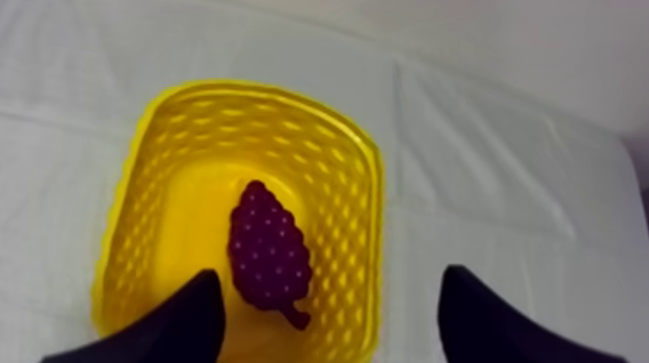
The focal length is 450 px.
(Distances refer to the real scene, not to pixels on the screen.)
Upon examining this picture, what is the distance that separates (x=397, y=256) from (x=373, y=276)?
0.413ft

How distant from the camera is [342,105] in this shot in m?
0.474

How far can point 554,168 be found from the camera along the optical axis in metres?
0.551

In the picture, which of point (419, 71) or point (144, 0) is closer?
point (144, 0)

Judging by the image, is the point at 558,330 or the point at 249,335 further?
the point at 558,330

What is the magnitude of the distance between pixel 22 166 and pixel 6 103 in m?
0.076

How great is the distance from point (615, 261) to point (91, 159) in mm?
654

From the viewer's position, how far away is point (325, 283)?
0.349m

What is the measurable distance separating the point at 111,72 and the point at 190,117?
0.154 meters

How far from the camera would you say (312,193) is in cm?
39.5

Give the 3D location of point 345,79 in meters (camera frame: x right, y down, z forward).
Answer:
(0.023, -0.115, 0.491)

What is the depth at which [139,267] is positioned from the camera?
28.9 centimetres

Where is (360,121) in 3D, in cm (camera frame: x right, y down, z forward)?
(3.8, -6.4, 47.3)

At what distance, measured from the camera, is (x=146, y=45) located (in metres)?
0.428

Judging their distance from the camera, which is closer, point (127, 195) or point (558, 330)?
point (127, 195)

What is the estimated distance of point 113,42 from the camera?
1.364ft

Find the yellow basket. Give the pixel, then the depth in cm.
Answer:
(125, 231), 25.3 cm

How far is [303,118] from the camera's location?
34.4 cm
